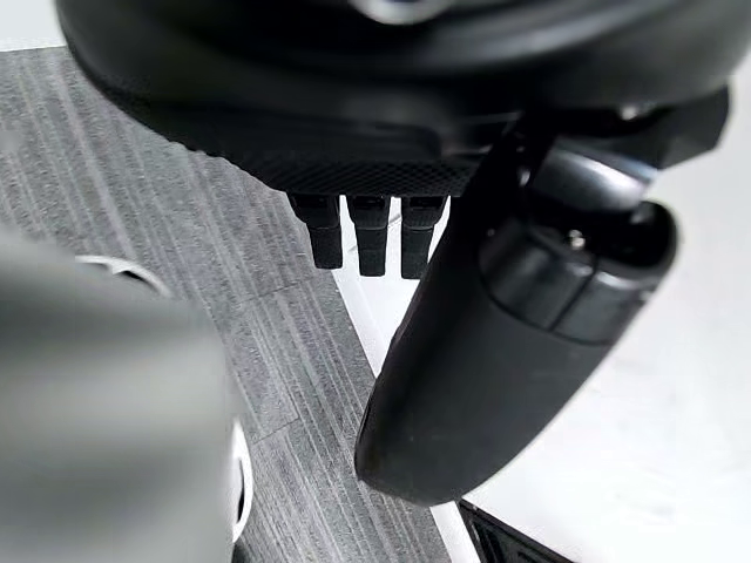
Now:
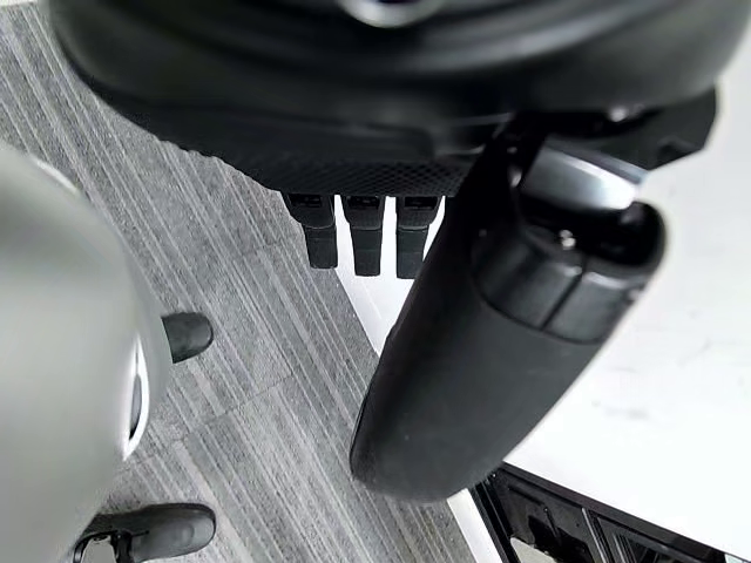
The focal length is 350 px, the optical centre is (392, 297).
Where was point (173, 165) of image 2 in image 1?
[199, 207]
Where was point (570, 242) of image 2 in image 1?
on the gripper
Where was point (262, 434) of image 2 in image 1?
[265, 480]
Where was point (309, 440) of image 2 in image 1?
[311, 487]
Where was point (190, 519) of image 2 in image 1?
out of view
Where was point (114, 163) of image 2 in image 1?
[142, 203]
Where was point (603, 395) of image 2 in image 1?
[627, 485]
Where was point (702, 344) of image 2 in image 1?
[731, 454]
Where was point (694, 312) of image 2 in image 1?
[724, 424]
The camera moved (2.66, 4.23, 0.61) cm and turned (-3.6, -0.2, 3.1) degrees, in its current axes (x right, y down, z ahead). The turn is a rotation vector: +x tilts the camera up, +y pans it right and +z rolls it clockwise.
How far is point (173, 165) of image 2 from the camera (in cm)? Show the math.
Same point in image 1: (199, 207)
Lens distortion: small
With the camera's turn undone = (199, 207) rotated by (3.6, 0.2, -3.1) degrees = (192, 194)
Shift in y = 194 - 165 = 29 px
Pixels from centre = 194 - 297 = -103 px
Depth = (focal length * move down - pixels from centre * move ahead) / shift = (350 * 4.23 - (-103) * 0.61) / 29 = (1480.5 - (-62.83)) / 29 = 1543.33 / 29 = 53.2 cm
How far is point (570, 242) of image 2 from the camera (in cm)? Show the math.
Same point in image 1: it moves with the camera, so can't triangulate
Estimated depth: about 4.3 cm
